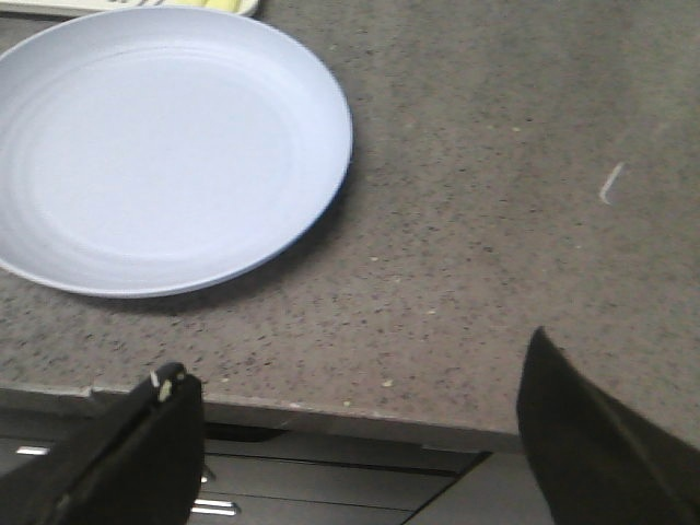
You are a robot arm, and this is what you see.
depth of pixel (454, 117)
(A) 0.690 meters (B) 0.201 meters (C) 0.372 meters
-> (C)
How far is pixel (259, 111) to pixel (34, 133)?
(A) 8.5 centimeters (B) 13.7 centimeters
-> (B)
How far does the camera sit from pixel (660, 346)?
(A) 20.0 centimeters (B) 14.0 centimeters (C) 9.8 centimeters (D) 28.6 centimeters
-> (D)
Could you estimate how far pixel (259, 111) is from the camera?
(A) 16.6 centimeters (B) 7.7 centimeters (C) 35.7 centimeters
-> (C)
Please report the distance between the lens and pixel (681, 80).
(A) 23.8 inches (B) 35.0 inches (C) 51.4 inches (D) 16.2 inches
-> (D)
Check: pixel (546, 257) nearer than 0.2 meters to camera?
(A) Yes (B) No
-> (B)
